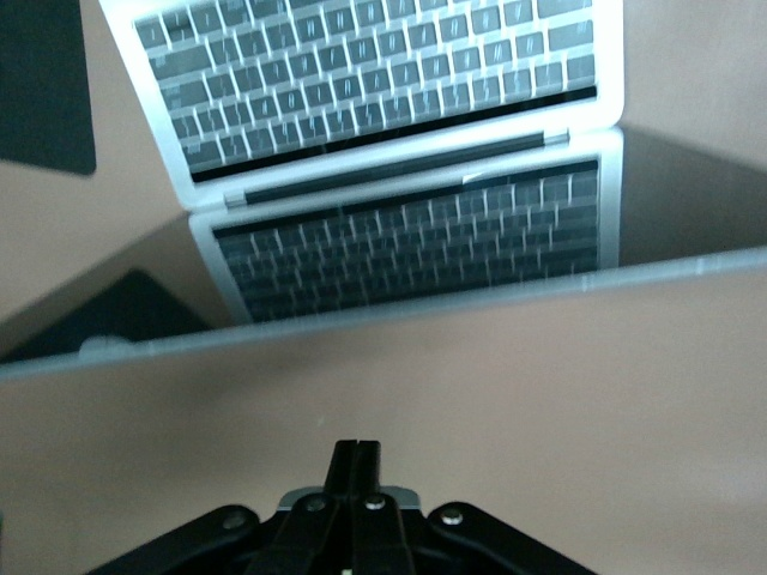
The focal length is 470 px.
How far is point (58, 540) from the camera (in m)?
0.506
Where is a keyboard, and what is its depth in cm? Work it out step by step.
Location: (265, 80)
Endpoints: (162, 92), (592, 38)
Size in pixels = √((592 − 162)² + (92 − 38)²) = 433 px
Physical size ≈ 26.9 cm
Depth = focal length × physical size / size in pixels = 470 × 26.9 / 433 = 29.2 cm
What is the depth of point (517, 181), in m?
0.308
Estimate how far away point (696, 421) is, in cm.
37.4
